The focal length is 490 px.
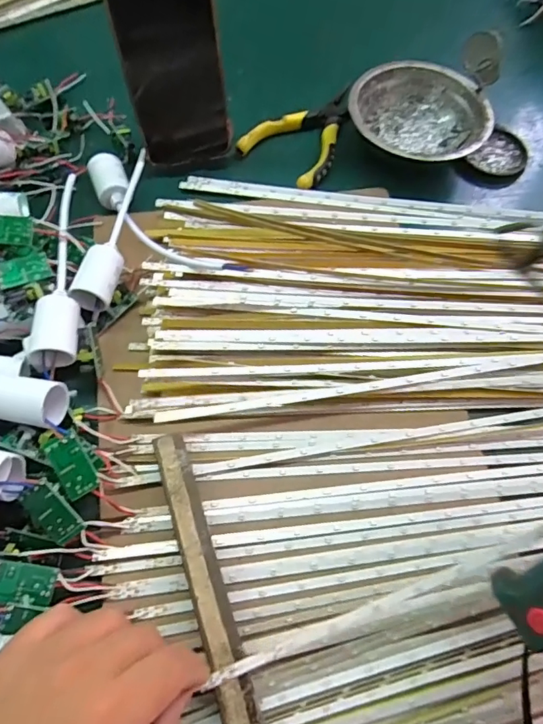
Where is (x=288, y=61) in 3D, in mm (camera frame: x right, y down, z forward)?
(17, -311, 502)

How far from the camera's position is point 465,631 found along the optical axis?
28.5 centimetres

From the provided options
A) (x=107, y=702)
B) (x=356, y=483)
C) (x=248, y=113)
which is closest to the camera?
(x=107, y=702)

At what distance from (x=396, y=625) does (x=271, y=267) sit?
25.5 centimetres

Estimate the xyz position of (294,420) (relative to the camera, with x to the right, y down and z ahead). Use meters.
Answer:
(0.016, 0.042, 0.345)

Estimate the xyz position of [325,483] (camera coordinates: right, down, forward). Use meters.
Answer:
(0.037, 0.082, 0.331)

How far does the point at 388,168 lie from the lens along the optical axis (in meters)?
0.466

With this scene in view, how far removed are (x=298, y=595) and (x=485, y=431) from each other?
0.174 m

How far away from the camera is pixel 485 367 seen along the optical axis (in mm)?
346

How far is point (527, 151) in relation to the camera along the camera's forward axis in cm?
46.0

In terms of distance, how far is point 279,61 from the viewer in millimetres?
503

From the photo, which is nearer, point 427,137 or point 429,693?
point 429,693

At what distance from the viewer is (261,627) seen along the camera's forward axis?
0.285 m

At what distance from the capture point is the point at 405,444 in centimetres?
34.1

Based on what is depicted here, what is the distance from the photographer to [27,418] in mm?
294

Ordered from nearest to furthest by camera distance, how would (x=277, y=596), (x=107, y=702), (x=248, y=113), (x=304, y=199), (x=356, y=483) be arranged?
(x=107, y=702), (x=277, y=596), (x=356, y=483), (x=304, y=199), (x=248, y=113)

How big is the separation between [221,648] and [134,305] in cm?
24.4

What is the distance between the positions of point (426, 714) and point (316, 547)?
10.5 centimetres

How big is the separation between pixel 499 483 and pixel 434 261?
0.169 m

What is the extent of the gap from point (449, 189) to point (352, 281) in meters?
0.164

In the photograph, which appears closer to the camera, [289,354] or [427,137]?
[289,354]

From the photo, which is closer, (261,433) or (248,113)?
(261,433)

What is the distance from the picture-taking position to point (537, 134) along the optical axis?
47.3 cm
